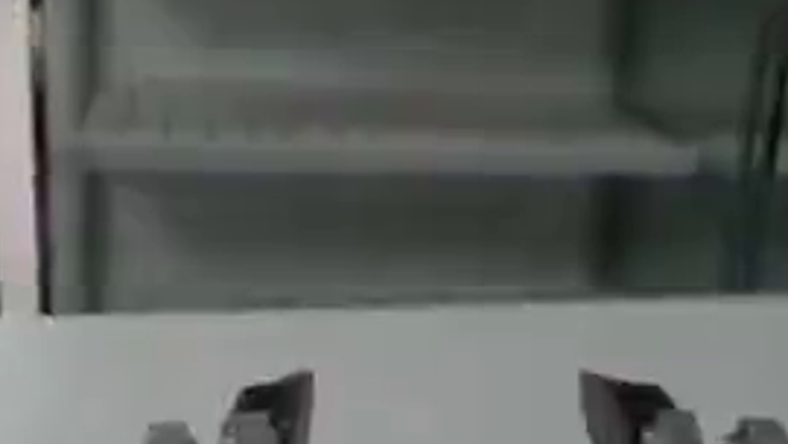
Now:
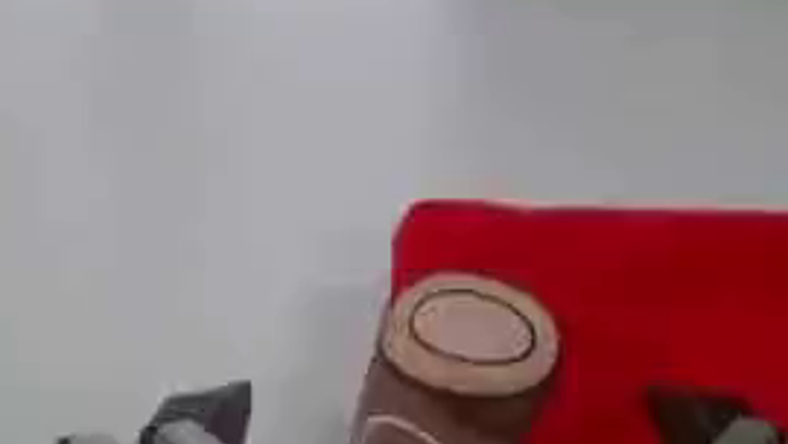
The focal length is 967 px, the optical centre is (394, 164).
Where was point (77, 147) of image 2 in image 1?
out of view
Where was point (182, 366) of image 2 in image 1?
out of view
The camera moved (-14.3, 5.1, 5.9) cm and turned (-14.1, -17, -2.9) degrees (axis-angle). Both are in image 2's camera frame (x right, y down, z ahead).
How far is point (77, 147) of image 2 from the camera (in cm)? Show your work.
Match in image 1: out of view, so can't triangulate
Estimated depth ≈ 39.4 cm
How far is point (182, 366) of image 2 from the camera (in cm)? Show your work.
Match in image 1: out of view, so can't triangulate
Estimated depth ≈ 27.7 cm
